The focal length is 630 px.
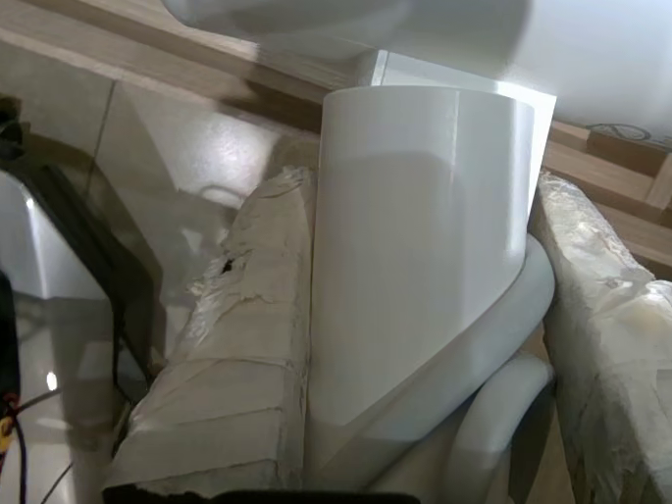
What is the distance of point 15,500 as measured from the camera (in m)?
0.66

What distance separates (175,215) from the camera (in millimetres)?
753

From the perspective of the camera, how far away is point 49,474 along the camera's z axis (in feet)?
2.15

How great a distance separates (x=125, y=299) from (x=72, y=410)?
0.387 ft

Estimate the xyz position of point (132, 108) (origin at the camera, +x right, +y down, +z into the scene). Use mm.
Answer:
(-223, -159, 704)

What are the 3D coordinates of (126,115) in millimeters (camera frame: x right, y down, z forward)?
(-231, -152, 706)

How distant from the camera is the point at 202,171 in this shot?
2.425 feet

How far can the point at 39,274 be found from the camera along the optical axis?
0.58 m

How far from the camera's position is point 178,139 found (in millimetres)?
720

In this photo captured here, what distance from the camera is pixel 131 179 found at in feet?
2.41

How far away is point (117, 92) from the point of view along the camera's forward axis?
2.292 ft

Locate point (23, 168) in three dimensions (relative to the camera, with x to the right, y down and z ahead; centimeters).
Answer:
(-27.0, -7.3, 55.8)

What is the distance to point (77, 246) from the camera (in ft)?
1.90
